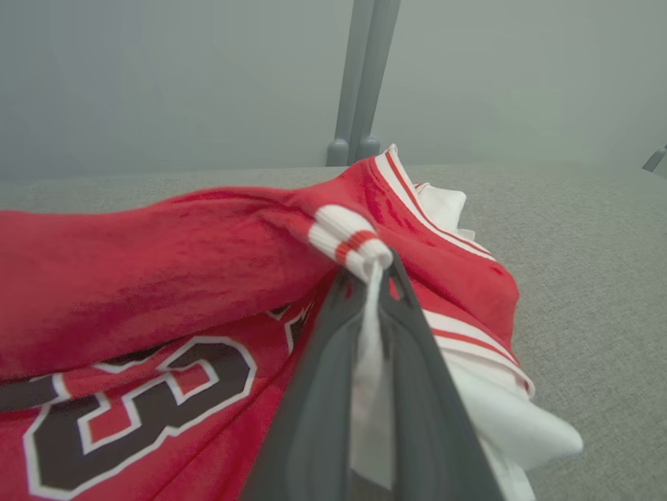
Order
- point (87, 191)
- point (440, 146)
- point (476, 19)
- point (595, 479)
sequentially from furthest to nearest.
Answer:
point (440, 146)
point (476, 19)
point (87, 191)
point (595, 479)

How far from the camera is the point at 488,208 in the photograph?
0.967ft

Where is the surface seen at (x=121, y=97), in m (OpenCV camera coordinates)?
(-0.288, -0.207, 0.466)

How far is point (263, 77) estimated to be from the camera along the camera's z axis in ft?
1.635

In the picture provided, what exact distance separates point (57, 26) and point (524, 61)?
72.0 centimetres

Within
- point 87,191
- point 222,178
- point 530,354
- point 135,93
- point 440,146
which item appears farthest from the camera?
point 440,146

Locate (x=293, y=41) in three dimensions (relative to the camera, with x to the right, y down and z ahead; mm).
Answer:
(-57, -297, 473)

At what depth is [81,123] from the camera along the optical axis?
1.558 ft

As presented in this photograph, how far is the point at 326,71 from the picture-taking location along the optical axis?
51.7 centimetres

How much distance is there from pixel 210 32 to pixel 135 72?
112 mm

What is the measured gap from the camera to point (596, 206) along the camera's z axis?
33.1 cm

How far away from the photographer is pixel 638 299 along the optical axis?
0.232 m

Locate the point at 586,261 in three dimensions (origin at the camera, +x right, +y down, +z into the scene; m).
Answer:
(0.202, 0.009, 0.254)

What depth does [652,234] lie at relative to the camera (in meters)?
0.306

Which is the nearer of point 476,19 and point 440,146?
point 476,19

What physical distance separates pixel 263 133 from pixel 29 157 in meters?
0.328

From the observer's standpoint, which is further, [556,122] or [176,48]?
[556,122]

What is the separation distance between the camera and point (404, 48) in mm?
530

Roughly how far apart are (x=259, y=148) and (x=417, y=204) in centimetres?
41.7

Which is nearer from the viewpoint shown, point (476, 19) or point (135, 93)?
point (135, 93)

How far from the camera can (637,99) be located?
2.436ft

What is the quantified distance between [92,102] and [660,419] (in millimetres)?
650

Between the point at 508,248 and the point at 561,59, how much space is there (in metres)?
0.610
